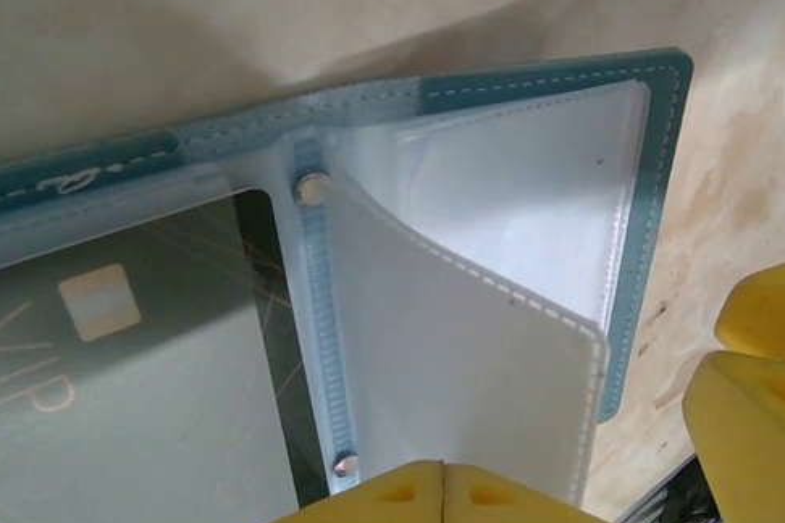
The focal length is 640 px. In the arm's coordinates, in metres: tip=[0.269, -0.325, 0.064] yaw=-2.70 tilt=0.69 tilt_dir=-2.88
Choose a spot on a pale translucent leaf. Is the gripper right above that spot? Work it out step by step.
Pale translucent leaf: at (449, 357)
Where the gripper would land: (304, 348)
Gap right in the picture ≈ 0.008 m
Gap up in the picture ≈ 0.016 m
Picture right, in the arm's axes = (cos(yaw), sin(yaw)) = (cos(-2.70), sin(-2.70)) = (-0.904, -0.427)
Picture up, in the arm's axes = (-sin(yaw), cos(yaw)) = (0.427, -0.904)
Move = gap right · picture right + gap up · picture up = 0.008 · (-0.904, -0.427) + 0.016 · (0.427, -0.904) = (0.000, -0.018) m
New position = tip + move = (0.269, -0.325) + (0.000, -0.018) = (0.269, -0.343) m
Distance to move = √(0.000² + (-0.018)²) = 0.018 m
Lined up (within 0.02 m)? 0.018 < 0.02, so yes
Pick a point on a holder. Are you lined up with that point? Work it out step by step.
Holder: at (546, 89)
Where the gripper would land: (304, 348)
Gap right in the picture ≈ 0.060 m
Gap up in the picture ≈ 0.039 m
Picture right, in the arm's axes = (cos(yaw), sin(yaw)) = (cos(-2.70), sin(-2.70)) = (-0.904, -0.427)
Picture up, in the arm's axes = (-sin(yaw), cos(yaw)) = (0.427, -0.904)
Move = gap right · picture right + gap up · picture up = 0.060 · (-0.904, -0.427) + 0.039 · (0.427, -0.904) = (-0.038, -0.061) m
New position = tip + move = (0.269, -0.325) + (-0.038, -0.061) = (0.231, -0.386) m
Distance to move = √((-0.038)² + (-0.061)²) = 0.072 m
Lined up (within 0.02 m)? 0.072 ≥ 0.02, so no
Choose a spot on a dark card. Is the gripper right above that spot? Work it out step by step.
Dark card: at (112, 357)
Where the gripper would land: (304, 348)
Gap right in the picture ≈ -0.032 m
Gap up in the picture ≈ 0.015 m
Picture right, in the arm's axes = (cos(yaw), sin(yaw)) = (cos(-2.70), sin(-2.70)) = (-0.904, -0.427)
Picture up, in the arm's axes = (-sin(yaw), cos(yaw)) = (0.427, -0.904)
Move = gap right · picture right + gap up · picture up = -0.032 · (-0.904, -0.427) + 0.015 · (0.427, -0.904) = (0.035, 0.000) m
New position = tip + move = (0.269, -0.325) + (0.035, 0.000) = (0.304, -0.325) m
Distance to move = √(0.035² + 0.000²) = 0.035 m
Lined up (within 0.02 m)? 0.035 ≥ 0.02, so no
